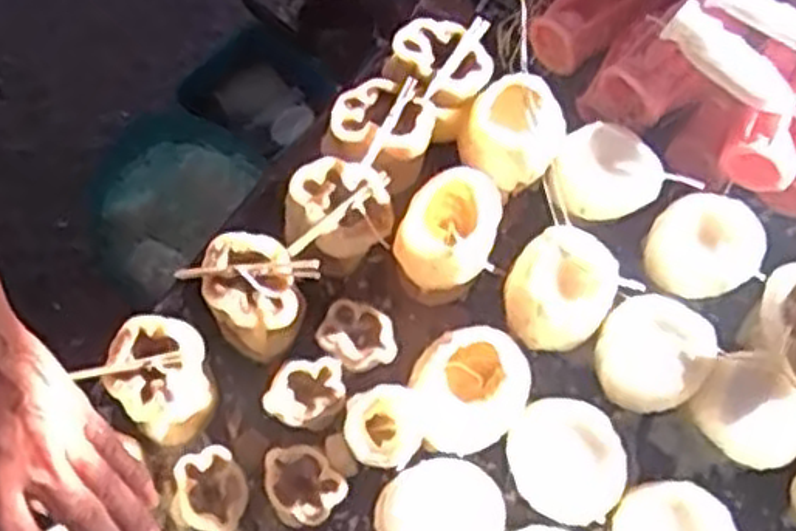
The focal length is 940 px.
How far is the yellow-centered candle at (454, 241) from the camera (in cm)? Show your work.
Edges: (449, 168), (448, 295)
Actual size: about 8.6 cm
Size in the image = sqrt((449 - 448)^2 + (295 - 168)^2) = 127 px
Distance from the camera = focal length * actual size / size in the image = 940 * 8.6 / 127 = 63.7 cm
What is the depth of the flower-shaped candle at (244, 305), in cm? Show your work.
Edges: (257, 233), (257, 362)
Actual size: about 8.8 cm
Size in the image = 362 - 233 = 129 px
Distance from the camera = focal length * actual size / size in the image = 940 * 8.8 / 129 = 64.1 cm
